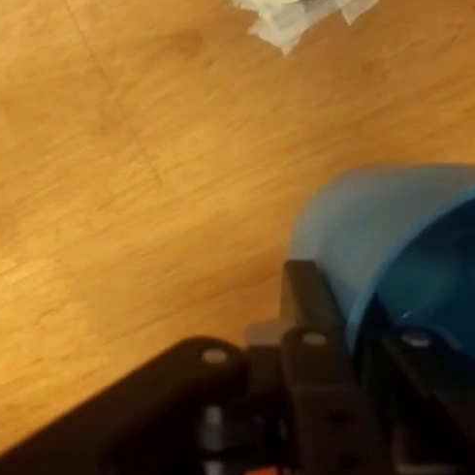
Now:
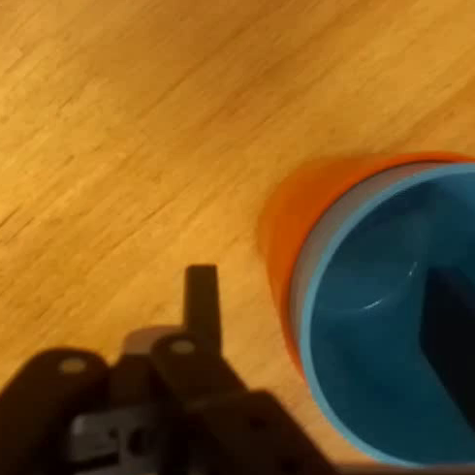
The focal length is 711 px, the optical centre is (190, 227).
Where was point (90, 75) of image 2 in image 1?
[72, 296]
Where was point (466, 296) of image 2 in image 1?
on the gripper
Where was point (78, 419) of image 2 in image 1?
on the gripper
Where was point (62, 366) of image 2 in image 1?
on the gripper
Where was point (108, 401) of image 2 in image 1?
on the gripper
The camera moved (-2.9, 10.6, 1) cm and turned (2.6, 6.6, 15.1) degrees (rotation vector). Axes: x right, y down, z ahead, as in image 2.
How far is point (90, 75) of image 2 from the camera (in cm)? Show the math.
In image 1: (72, 296)
Lens distortion: small
Corrected for the turn = (72, 296) rotated by (-2.6, -6.6, -15.1) degrees = (13, 371)
Shift in y = 371 - 75 = 296 px
Pixels from centre = 371 - 227 = 144 px
Depth = (focal length · move down - pixels from centre · move ahead) / shift = (711 · 10.6 - 144 · 1) / 296 = (7536.6 - 144) / 296 = 7392.6 / 296 = 25.0 cm
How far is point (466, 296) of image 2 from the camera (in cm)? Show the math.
In image 1: it moves with the camera, so can't triangulate
Estimated depth ≈ 14.7 cm
